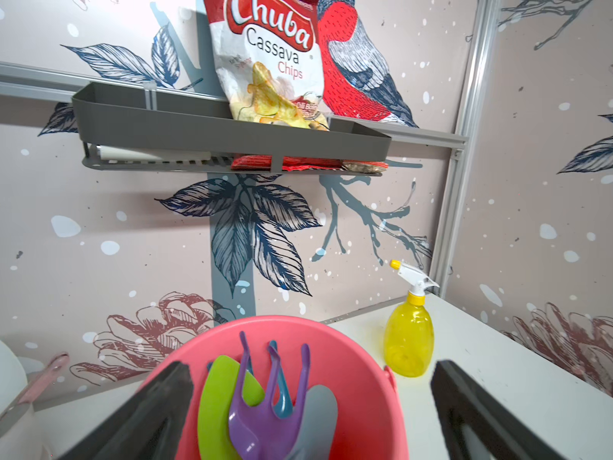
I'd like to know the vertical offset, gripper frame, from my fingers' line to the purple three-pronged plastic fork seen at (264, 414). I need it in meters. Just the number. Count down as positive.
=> 0.164
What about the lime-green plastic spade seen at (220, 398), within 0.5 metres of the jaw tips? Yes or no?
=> yes
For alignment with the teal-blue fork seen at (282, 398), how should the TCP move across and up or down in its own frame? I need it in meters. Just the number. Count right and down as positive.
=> -0.030, 0.169
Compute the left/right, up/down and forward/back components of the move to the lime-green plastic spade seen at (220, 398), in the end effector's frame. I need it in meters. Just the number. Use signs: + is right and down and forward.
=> -0.088, 0.162, 0.088
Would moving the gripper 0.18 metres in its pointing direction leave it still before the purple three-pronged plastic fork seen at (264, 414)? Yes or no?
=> no
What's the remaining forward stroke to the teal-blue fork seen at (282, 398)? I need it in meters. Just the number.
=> 0.092
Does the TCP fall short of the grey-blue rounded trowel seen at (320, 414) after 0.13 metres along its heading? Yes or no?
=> no
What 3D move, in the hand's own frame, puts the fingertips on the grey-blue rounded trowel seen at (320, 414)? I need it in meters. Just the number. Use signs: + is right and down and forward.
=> 0.008, 0.208, 0.100
